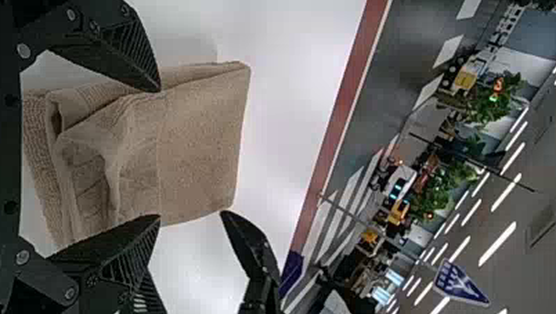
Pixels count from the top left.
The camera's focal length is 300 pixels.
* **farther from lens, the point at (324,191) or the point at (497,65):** point at (497,65)
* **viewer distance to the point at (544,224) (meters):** 4.55
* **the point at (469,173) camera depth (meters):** 9.96
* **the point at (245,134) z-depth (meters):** 0.43
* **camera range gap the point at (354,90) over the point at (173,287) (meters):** 2.56
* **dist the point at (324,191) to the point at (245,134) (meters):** 3.49
